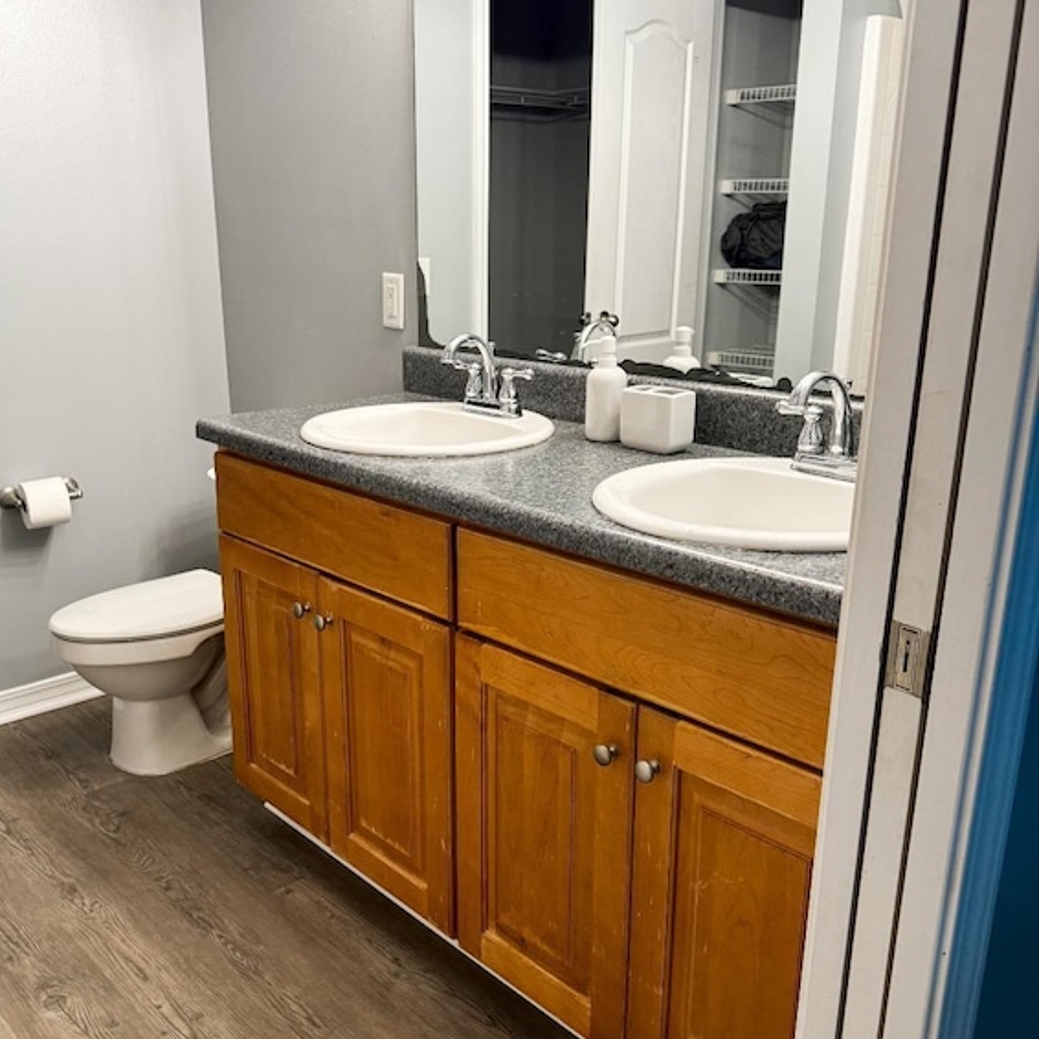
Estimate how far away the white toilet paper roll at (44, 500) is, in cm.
281.8
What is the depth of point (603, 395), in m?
1.961
